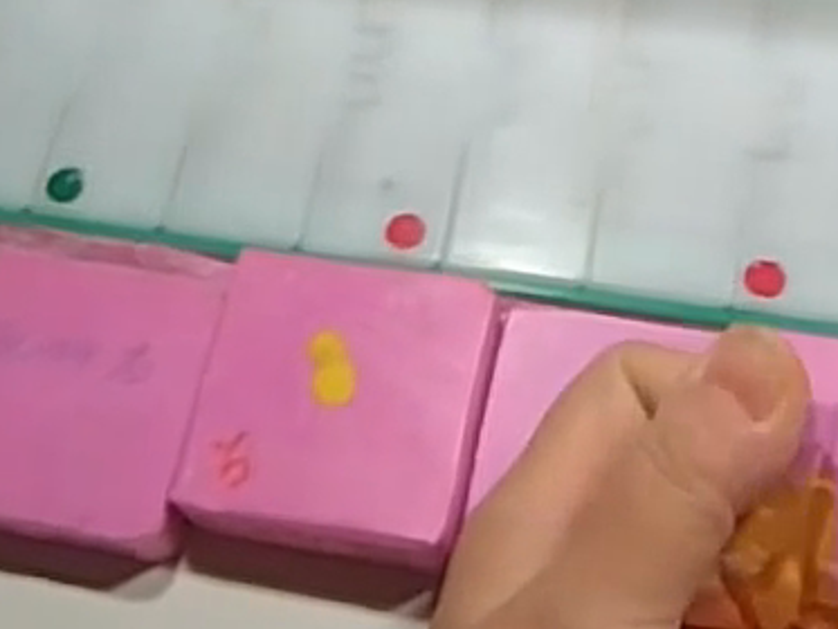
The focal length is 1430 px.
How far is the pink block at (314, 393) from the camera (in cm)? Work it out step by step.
Edges: (365, 266), (307, 551)
Actual span ~ 7.1 cm
Apparent span = sqrt((365 - 307)**2 + (551 - 266)**2) = 291 px
Depth = focal length * actual span / apparent span = 1430 * 7.1 / 291 = 34.9 cm
